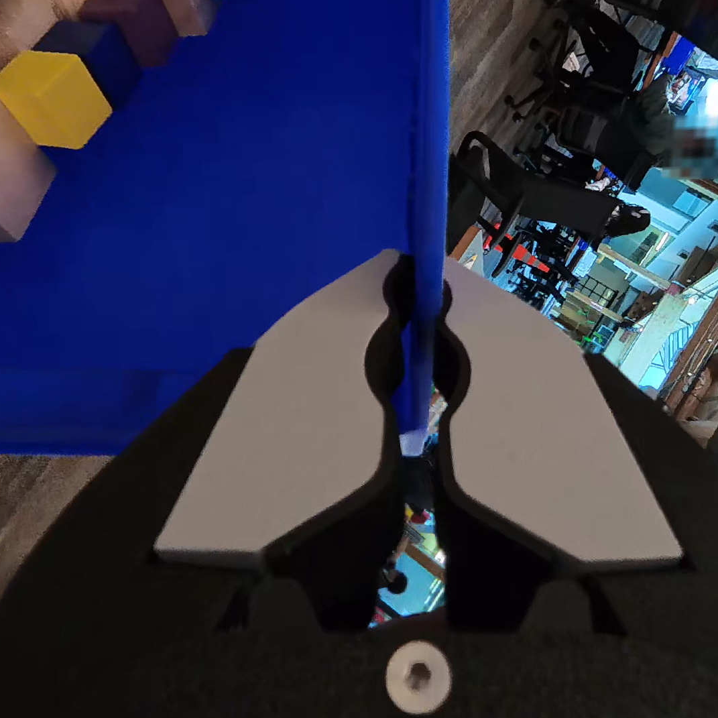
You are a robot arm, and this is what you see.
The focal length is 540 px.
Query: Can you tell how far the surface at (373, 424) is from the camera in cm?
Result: 8.2
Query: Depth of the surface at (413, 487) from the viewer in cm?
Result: 377.9
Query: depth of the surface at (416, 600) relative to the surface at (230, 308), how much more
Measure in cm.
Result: 366.9
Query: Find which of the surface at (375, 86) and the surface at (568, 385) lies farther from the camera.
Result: surface at (375, 86)
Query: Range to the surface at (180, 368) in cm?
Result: 20.1
